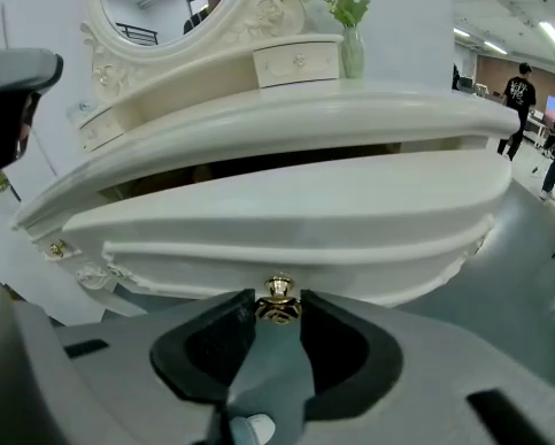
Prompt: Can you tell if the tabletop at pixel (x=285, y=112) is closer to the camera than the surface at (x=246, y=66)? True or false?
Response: true

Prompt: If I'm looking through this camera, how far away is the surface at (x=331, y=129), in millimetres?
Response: Its depth is about 88 mm.

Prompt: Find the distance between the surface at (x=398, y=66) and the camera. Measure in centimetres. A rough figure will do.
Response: It's 33 cm away.

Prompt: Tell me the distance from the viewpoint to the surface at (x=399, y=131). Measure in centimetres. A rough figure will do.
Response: Somewhere near 9 cm.

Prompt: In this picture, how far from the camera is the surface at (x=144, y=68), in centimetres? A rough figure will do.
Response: The depth is 30 cm.

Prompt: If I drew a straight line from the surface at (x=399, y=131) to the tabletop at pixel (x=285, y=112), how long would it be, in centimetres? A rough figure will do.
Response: Just about 7 cm.

